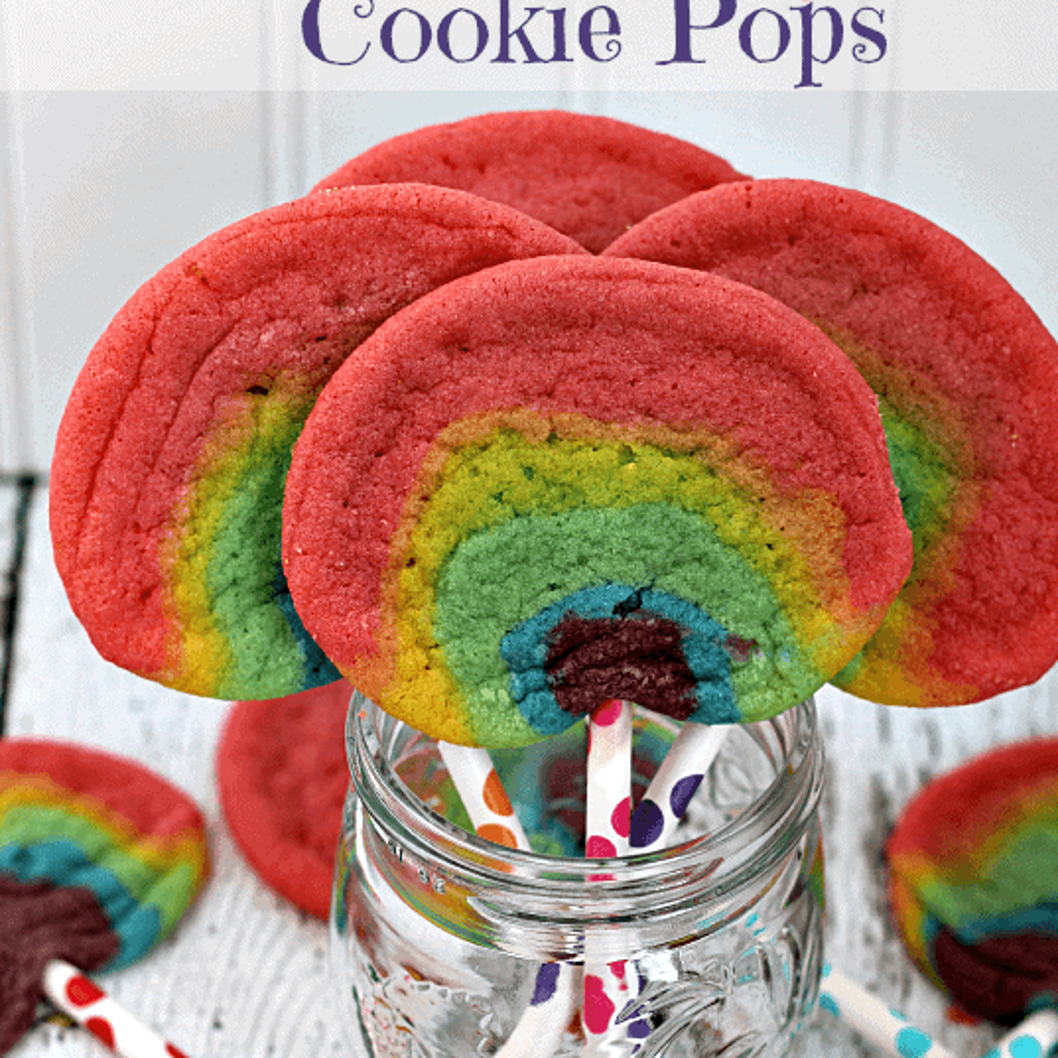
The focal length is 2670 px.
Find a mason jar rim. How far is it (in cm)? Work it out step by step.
Position in the image: (586, 873)
Edge pixels: (373, 822), (802, 830)
Apparent size = √((802 − 373)² + (830 − 822)²) = 429 px
True size ≈ 6.3 cm
Depth = focal length × true size ÷ apparent size = 2670 × 6.3 ÷ 429 = 39.2 cm
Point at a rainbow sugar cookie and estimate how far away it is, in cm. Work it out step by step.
Position in the image: (592, 505)
Edge pixels: (284, 523), (893, 487)
Apparent size = √((893 − 284)² + (523 − 487)²) = 610 px
True size ≈ 8.3 cm
Depth = focal length × true size ÷ apparent size = 2670 × 8.3 ÷ 610 = 36.3 cm
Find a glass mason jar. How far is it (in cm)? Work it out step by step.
Position in the image: (540, 909)
Edge pixels: (335, 972), (820, 932)
Apparent size = √((820 − 335)² + (972 − 932)²) = 487 px
True size ≈ 7.5 cm
Depth = focal length × true size ÷ apparent size = 2670 × 7.5 ÷ 487 = 41.1 cm
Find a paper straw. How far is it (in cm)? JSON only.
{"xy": [599, 970], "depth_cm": 39.5}
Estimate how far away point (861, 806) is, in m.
0.507
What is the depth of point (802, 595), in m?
0.368
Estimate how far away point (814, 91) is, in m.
0.529
